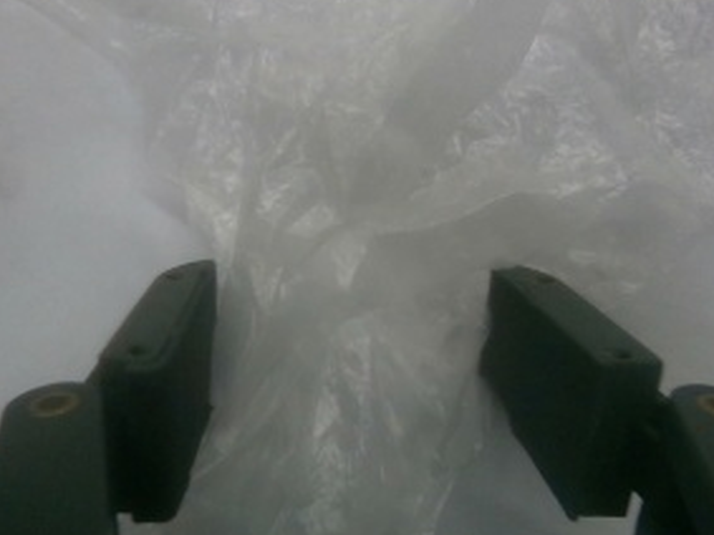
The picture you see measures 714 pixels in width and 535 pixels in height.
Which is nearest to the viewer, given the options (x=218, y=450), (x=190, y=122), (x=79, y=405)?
(x=79, y=405)

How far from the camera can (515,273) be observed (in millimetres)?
96

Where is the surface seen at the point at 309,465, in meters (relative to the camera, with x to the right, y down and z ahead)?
(-0.008, 0.032, 0.089)

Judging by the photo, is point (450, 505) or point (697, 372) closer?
point (450, 505)

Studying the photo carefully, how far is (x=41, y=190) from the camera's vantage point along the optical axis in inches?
4.83

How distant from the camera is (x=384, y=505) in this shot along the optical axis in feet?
0.29

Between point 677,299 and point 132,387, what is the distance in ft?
0.33

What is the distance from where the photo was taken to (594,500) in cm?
7.6

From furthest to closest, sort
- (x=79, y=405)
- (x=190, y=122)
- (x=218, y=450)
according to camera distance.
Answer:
(x=190, y=122) > (x=218, y=450) > (x=79, y=405)

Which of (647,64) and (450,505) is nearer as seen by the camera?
(450,505)

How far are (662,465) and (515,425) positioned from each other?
0.02 m

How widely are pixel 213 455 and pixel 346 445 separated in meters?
0.02

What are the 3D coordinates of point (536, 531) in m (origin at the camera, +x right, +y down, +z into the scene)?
(0.028, 0.042, 0.091)

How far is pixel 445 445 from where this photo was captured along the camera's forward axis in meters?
0.09

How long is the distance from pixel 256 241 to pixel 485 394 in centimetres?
4.9

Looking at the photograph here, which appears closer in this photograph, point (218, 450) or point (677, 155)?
point (218, 450)

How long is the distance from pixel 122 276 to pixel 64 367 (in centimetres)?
2.3

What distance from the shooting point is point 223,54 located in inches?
4.73

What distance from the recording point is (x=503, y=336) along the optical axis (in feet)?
0.31

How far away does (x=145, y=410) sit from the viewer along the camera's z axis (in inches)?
2.63

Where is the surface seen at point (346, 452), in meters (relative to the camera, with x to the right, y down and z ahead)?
(-0.002, 0.030, 0.090)

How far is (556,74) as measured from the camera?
120mm
